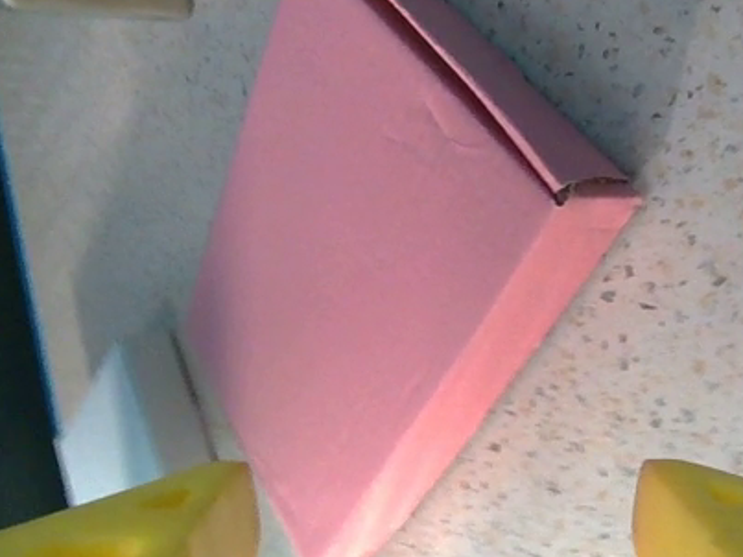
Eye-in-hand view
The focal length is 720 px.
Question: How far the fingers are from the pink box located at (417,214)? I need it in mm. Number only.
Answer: 114

